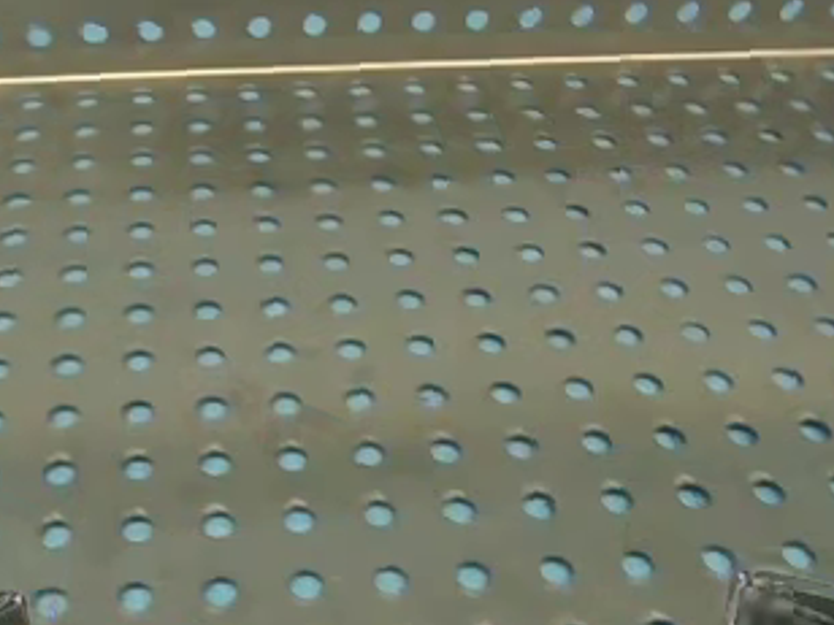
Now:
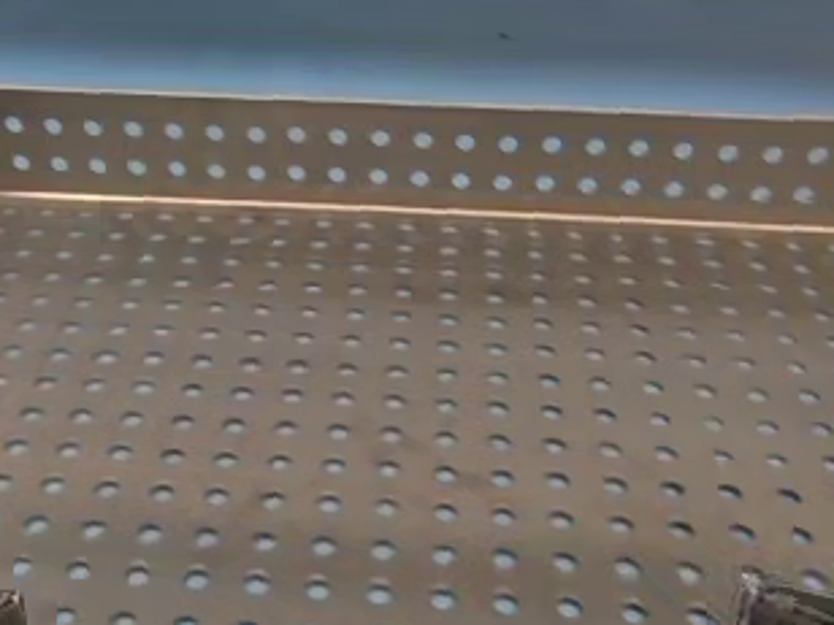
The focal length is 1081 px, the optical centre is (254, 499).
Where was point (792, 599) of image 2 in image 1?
on the gripper
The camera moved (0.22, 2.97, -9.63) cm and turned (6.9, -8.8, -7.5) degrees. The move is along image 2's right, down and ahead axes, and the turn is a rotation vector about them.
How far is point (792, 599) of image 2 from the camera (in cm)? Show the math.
In image 1: it moves with the camera, so can't triangulate
Depth by eye ≈ 9.7 cm
